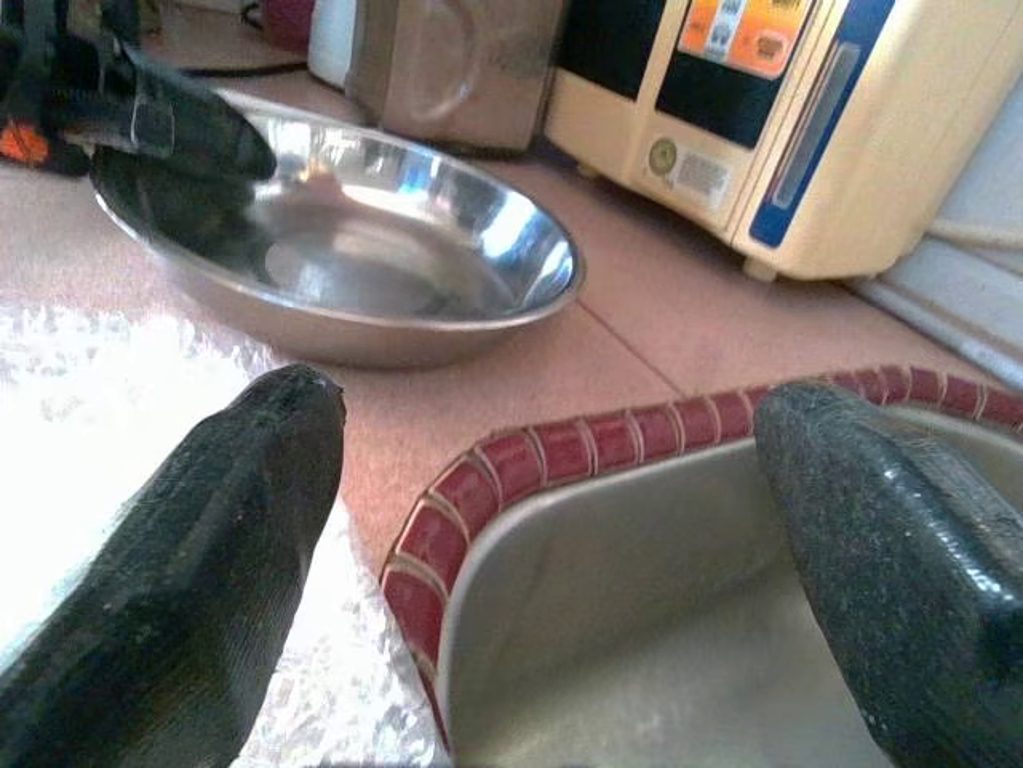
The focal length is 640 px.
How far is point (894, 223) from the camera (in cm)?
32.2
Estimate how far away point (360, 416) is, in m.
0.18
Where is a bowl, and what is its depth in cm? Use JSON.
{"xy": [381, 255], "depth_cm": 26.9}
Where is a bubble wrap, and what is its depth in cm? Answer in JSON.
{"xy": [104, 391], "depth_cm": 16.3}
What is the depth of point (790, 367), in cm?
27.6
